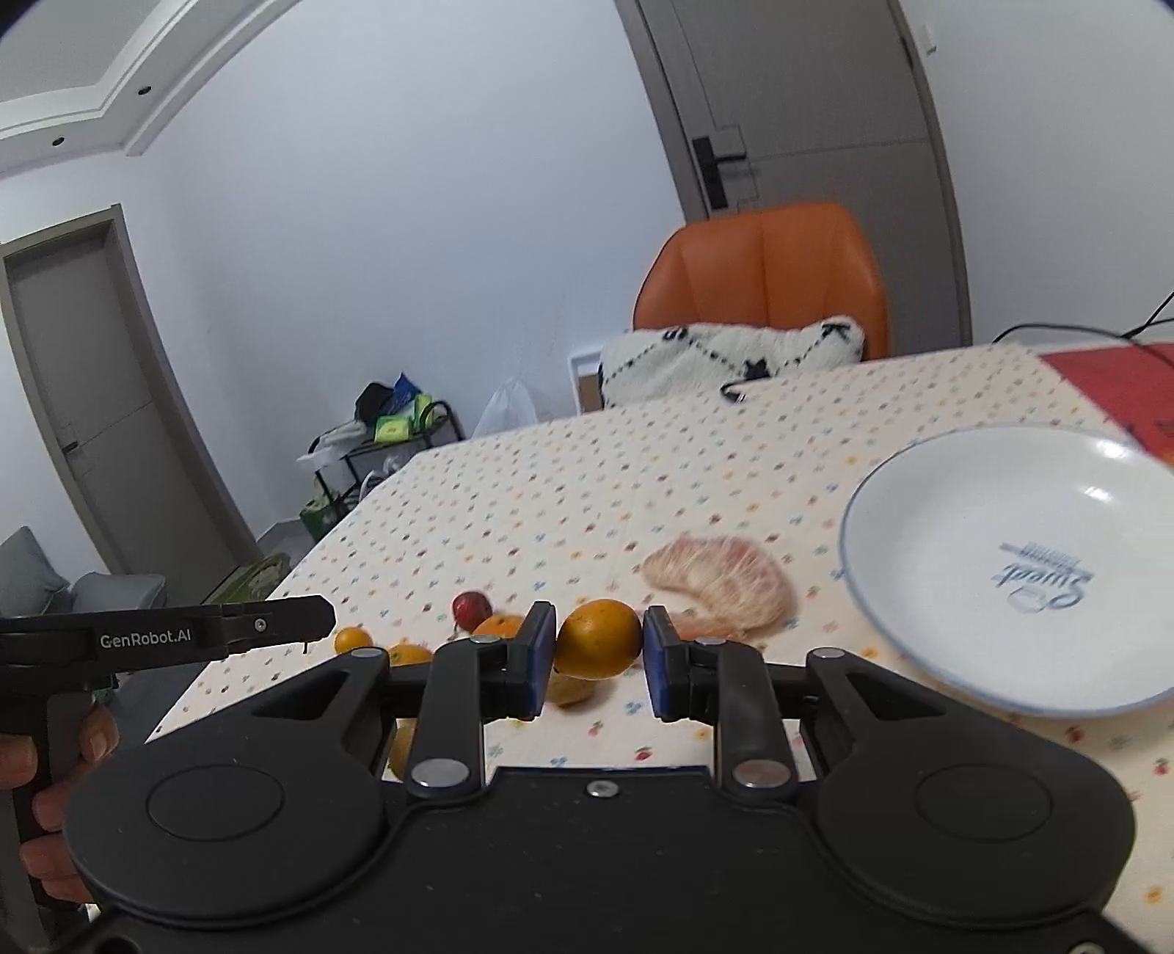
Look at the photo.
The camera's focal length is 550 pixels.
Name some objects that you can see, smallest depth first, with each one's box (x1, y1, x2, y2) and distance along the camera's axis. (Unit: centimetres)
1. peeled pomelo segment: [641, 534, 795, 630], 26.4 cm
2. orange leather chair: [633, 203, 889, 359], 86.6 cm
3. black and white blanket: [601, 317, 864, 407], 93.8 cm
4. gray door: [638, 0, 968, 354], 130.9 cm
5. white plastic bag: [473, 378, 539, 439], 171.2 cm
6. black metal rack: [309, 401, 465, 520], 197.6 cm

